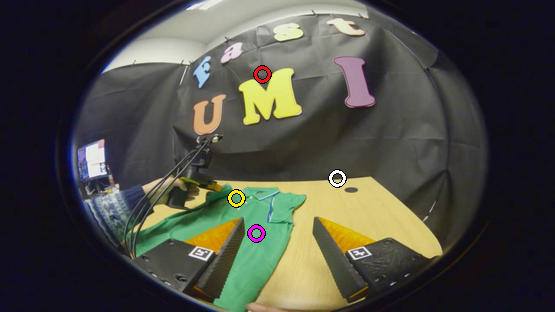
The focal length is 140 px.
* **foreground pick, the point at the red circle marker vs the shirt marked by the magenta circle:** shirt marked by the magenta circle
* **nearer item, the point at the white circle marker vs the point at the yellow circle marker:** point at the yellow circle marker
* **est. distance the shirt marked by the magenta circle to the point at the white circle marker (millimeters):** 490
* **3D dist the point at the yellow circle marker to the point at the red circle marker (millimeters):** 756
